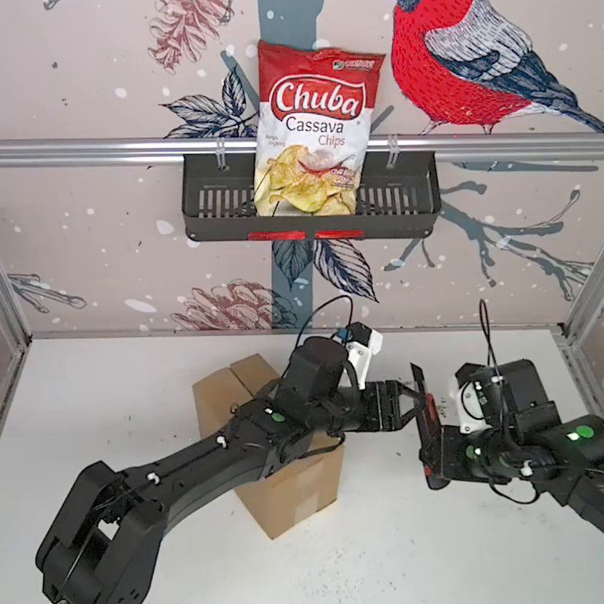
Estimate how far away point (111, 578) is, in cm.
49.1
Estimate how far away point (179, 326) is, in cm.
127.2
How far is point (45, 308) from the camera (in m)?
1.227
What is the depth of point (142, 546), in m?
0.485
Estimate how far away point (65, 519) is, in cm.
52.3
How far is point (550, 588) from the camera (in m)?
0.899
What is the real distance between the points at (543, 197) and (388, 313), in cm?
36.0
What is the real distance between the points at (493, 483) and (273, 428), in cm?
26.7
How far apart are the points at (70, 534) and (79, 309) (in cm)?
80.2
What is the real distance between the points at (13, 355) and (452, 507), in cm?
95.5
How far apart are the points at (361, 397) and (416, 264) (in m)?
0.514
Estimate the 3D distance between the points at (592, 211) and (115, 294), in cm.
93.7
